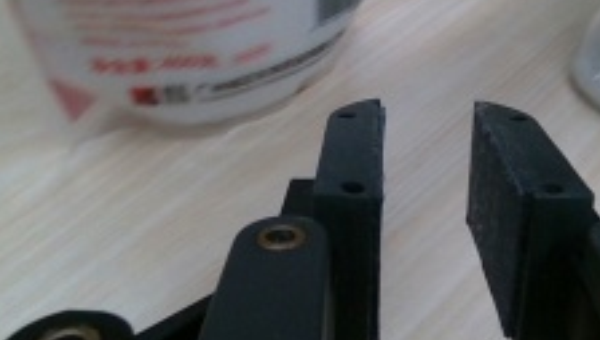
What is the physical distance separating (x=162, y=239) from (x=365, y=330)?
4.76 inches

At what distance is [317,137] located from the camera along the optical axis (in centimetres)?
21.4

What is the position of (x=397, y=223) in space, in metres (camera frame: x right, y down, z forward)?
(0.033, 0.018, 0.193)

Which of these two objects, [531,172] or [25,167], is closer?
[531,172]

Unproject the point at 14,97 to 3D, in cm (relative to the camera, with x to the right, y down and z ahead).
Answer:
(-10.2, -2.7, 22.7)

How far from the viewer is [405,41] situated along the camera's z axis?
242mm

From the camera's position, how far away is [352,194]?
0.079 meters

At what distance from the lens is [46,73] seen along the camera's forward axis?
0.628ft

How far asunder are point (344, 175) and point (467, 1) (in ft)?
0.666

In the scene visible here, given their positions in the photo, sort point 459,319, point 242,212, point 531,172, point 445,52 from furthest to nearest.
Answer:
point 445,52 > point 242,212 > point 459,319 > point 531,172

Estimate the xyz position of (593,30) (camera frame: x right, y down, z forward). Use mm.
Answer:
(113, -54, 210)

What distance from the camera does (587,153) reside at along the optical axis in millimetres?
207

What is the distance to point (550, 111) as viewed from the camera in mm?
219

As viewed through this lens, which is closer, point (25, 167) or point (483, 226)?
point (483, 226)

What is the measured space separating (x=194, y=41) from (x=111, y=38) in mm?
23

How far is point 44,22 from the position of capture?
0.566ft

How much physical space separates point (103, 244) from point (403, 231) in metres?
0.094

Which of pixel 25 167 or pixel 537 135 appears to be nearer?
pixel 537 135

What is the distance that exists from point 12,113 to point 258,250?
181 millimetres

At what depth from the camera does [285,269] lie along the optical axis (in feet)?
0.226

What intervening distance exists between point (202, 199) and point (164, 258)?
23 mm

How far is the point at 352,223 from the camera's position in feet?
0.260

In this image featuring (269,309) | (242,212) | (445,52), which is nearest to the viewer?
(269,309)
